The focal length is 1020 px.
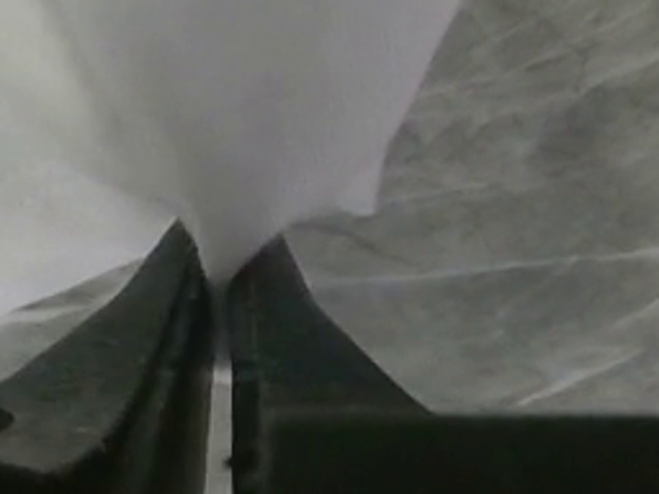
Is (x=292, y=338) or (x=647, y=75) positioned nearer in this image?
(x=292, y=338)

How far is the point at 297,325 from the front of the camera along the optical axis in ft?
0.33

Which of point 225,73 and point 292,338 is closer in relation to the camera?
point 292,338

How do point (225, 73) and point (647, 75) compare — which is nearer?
point (225, 73)

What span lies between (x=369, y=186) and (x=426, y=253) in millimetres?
27

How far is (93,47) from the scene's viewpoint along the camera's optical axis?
0.13 m

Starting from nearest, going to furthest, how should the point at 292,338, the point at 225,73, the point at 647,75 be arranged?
1. the point at 292,338
2. the point at 225,73
3. the point at 647,75

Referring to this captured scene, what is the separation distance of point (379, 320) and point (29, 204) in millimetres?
82

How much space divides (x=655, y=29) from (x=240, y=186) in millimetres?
69

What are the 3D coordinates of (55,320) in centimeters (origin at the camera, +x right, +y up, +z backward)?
(-4.7, -1.2, -17.4)

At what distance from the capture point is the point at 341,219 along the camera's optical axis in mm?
175

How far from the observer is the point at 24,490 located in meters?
0.04

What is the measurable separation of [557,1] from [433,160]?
35 millimetres

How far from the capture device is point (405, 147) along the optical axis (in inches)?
6.47

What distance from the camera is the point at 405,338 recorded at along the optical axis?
0.707 feet

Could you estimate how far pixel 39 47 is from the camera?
124 mm

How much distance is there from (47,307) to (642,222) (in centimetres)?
11.5

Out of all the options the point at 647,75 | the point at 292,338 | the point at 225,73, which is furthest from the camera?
the point at 647,75

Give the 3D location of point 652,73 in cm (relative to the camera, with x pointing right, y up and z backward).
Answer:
(5.3, 2.9, -16.7)

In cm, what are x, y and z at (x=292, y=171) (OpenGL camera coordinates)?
(-0.6, 1.2, -15.7)

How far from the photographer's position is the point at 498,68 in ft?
0.51

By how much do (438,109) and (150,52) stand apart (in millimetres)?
50

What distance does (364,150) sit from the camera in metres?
0.16
